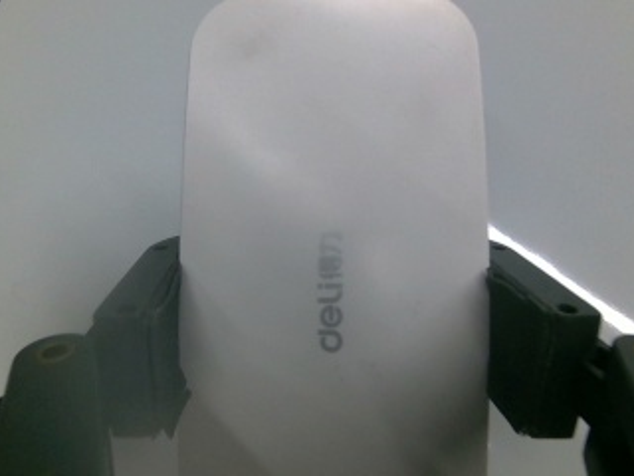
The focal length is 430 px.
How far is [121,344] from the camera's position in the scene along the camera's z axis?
68 millimetres

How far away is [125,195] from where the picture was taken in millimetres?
150

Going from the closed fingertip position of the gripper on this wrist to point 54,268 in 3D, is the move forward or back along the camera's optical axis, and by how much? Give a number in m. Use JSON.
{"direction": "forward", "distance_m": 0.036}

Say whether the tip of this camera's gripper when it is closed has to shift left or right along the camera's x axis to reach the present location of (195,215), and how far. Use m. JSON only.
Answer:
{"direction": "left", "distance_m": 0.024}

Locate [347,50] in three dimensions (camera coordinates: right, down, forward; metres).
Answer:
(0.006, -0.038, 0.087)

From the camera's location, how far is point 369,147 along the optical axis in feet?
0.28

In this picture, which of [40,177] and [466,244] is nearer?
[466,244]

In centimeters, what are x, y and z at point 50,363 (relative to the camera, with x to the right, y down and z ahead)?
(-3.9, 1.8, 5.9)

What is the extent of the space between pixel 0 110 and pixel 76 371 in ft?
0.51

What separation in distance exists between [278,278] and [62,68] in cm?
14.1

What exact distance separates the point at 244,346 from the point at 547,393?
0.174ft

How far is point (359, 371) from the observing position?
83mm

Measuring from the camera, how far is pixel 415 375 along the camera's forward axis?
0.08 meters

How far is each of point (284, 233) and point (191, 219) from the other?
0.02 metres

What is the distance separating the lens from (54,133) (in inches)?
6.15

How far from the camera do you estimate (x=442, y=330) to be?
85mm

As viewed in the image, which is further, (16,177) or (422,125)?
(16,177)

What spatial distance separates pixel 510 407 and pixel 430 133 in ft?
0.17

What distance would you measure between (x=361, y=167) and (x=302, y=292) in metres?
0.03

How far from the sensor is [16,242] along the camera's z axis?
0.497 feet

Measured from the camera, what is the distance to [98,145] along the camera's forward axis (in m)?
0.15

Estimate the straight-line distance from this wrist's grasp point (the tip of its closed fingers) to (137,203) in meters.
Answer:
0.08

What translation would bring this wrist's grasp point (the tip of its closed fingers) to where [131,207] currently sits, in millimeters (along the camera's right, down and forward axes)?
(-66, -20, 37)

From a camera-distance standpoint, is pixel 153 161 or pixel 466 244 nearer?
pixel 466 244

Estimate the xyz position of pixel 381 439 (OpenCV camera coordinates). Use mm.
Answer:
(12, 39, 84)
